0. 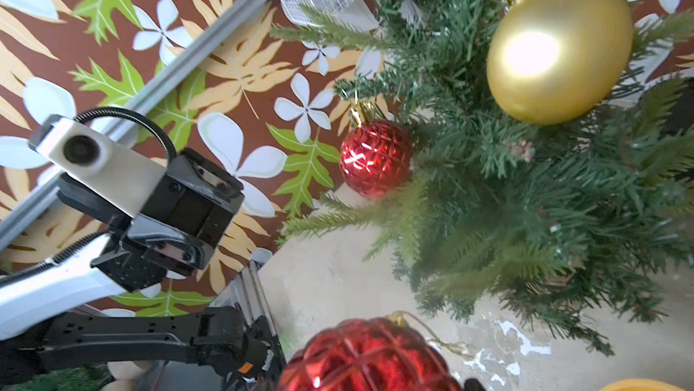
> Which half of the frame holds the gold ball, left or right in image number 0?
Right
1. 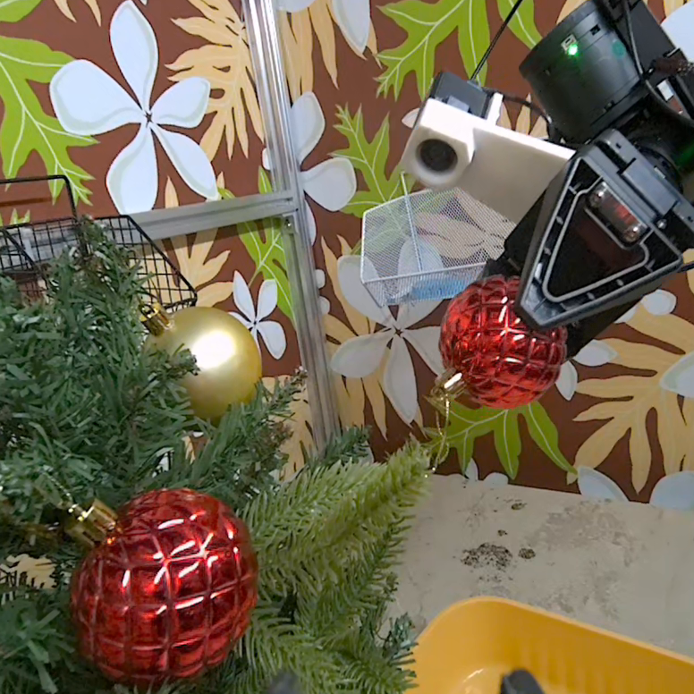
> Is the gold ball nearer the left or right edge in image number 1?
Left
